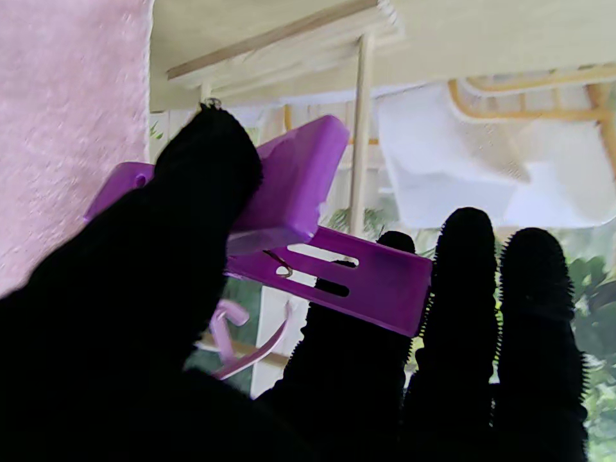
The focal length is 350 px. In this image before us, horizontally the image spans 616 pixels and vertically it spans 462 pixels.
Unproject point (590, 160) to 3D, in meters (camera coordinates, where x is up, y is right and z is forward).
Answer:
(0.091, 0.365, 0.434)

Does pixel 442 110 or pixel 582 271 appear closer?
pixel 582 271

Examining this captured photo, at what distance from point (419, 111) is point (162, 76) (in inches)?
14.99

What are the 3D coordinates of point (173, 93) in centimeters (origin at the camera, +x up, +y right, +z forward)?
(21.3, -20.8, 55.1)

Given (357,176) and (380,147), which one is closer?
(357,176)

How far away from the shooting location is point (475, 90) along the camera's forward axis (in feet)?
1.63

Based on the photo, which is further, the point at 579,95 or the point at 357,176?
the point at 579,95

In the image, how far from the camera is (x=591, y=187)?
433mm

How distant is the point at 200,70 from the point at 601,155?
20.46 inches

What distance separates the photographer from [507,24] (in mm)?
333

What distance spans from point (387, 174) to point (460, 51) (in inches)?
8.07

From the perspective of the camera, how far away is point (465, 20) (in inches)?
13.13

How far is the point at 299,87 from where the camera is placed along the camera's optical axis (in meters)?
0.50

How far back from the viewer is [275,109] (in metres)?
0.61

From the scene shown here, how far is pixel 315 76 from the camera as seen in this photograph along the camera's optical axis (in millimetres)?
462

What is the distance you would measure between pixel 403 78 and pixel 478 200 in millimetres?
203

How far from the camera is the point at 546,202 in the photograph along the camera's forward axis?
0.46m
